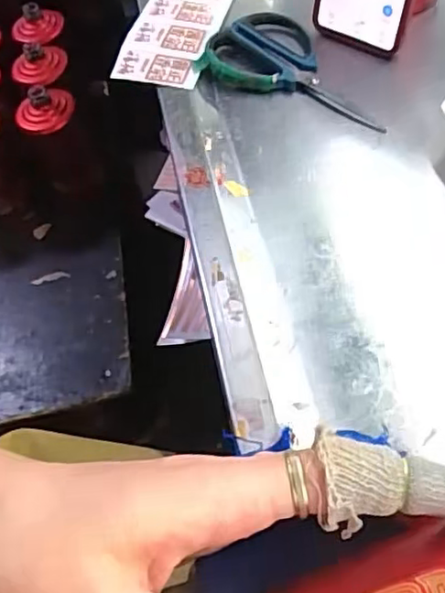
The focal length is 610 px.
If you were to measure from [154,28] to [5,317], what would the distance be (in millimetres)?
498

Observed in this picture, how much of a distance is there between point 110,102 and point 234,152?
0.728 meters

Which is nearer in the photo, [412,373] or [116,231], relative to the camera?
[412,373]

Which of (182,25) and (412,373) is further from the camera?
(182,25)

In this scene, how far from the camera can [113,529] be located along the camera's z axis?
0.612 ft

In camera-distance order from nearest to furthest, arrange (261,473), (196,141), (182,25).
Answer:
1. (261,473)
2. (196,141)
3. (182,25)

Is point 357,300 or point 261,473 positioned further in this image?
point 357,300

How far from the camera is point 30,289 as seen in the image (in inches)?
34.78

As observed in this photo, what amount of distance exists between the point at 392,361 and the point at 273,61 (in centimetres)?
27.1

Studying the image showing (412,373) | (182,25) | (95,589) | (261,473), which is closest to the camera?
(95,589)

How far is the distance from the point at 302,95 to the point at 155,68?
0.122m

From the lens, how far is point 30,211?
900 millimetres

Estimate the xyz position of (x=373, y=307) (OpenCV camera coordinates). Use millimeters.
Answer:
(91, 6, 365)

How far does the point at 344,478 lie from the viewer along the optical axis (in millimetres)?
192

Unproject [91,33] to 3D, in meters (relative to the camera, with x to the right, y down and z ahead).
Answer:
(-0.224, -0.450, 1.033)

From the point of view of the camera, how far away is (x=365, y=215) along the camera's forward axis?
15.82 inches

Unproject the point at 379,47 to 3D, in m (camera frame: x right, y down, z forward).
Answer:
(0.128, -0.204, 0.477)

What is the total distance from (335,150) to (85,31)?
2.484 feet

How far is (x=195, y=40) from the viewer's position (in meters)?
0.501

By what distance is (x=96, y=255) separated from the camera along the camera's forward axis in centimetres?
89.1

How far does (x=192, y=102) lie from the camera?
47.0cm

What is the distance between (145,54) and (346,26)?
6.60 inches

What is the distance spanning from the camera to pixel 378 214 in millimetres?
400
